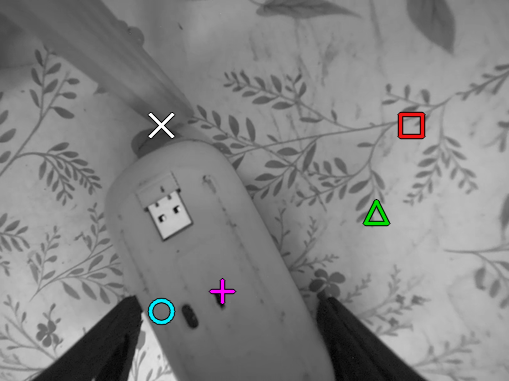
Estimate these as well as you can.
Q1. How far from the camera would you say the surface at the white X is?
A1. Approximately 3.0 inches

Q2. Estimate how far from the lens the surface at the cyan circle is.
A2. Approximately 2.8 inches

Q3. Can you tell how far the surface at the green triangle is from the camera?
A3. Approximately 3.8 inches

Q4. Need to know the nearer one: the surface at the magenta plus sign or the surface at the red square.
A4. The surface at the magenta plus sign

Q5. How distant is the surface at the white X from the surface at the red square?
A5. Approximately 3.9 inches

